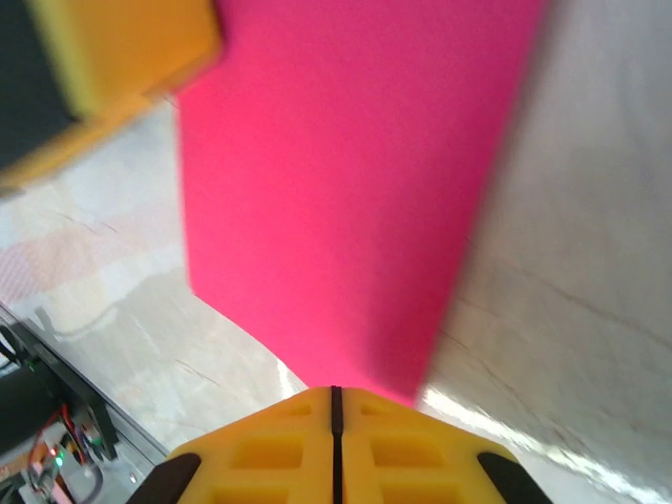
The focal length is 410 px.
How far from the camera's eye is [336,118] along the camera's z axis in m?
0.087

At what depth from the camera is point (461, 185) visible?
0.249ft

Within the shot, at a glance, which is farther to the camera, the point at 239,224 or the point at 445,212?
the point at 239,224

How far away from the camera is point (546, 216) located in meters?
0.069

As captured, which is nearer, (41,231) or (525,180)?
(525,180)

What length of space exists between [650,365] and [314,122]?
0.078m

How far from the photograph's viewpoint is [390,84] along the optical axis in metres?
0.077

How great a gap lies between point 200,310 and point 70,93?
0.100 meters

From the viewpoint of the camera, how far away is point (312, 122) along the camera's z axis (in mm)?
92

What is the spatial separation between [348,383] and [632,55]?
0.320 feet

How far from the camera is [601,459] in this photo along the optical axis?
0.258ft

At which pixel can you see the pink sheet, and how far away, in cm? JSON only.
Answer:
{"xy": [336, 179], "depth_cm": 9.4}

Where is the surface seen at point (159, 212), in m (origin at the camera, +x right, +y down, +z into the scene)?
(-0.063, -0.015, 0.152)

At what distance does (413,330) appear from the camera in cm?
9.6

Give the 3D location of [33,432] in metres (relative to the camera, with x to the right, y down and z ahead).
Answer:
(-0.258, 0.154, 0.353)

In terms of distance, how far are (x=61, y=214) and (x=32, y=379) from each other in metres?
0.223

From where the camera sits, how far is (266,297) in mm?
129

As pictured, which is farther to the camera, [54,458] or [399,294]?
[54,458]
